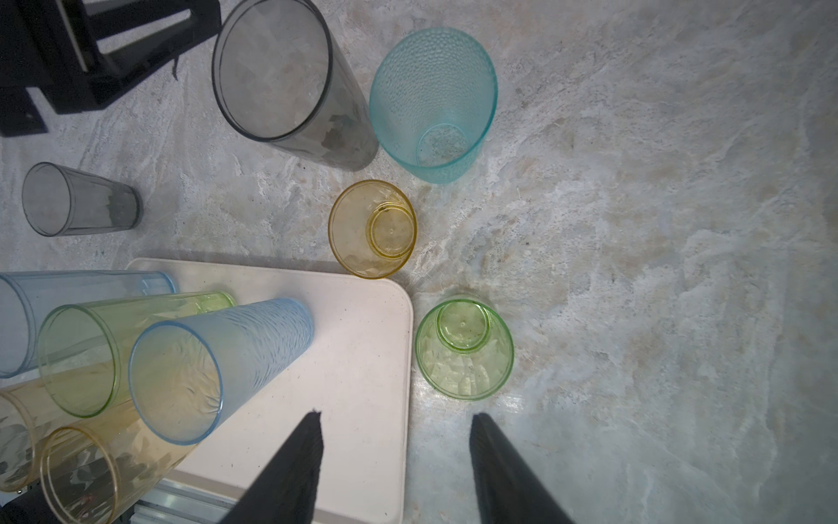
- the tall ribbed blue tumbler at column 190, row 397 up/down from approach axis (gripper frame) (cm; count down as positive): 12
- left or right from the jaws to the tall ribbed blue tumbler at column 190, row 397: left
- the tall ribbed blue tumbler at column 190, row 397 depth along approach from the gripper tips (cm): 11
